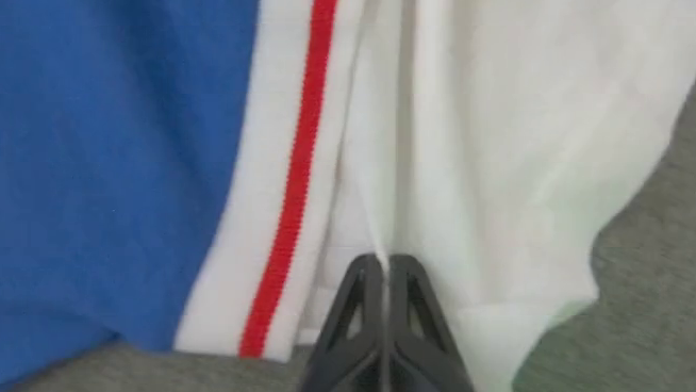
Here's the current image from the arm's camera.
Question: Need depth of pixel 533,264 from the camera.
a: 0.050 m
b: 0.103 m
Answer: b: 0.103 m

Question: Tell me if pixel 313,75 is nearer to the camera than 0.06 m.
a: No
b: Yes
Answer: a: No

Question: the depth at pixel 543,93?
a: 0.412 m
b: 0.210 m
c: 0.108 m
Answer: c: 0.108 m

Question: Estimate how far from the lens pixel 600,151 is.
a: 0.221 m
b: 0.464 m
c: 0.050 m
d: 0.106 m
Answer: d: 0.106 m

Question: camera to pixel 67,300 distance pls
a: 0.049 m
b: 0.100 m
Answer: b: 0.100 m

